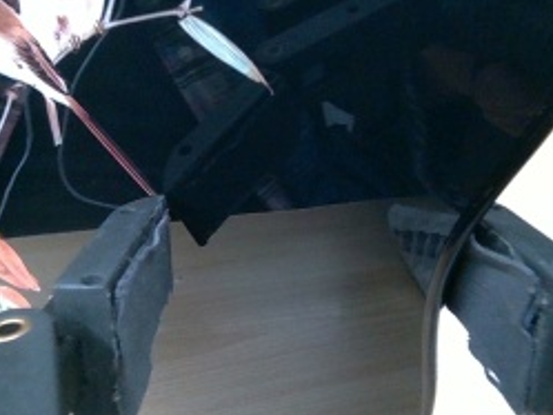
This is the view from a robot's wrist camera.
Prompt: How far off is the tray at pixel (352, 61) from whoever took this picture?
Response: Estimated at 0.079 m.

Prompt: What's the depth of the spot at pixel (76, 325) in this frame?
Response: It's about 0.064 m away.

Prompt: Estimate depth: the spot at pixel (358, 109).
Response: Around 0.082 m.

